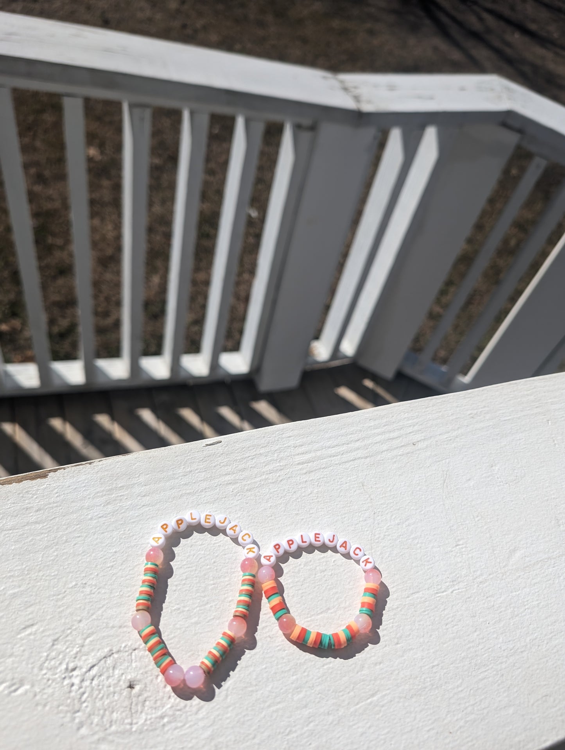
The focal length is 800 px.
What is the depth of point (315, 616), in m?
0.733
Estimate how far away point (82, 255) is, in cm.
168.6
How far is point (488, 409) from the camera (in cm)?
91.0
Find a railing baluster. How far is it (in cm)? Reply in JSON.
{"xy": [81, 222], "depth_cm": 160.9}
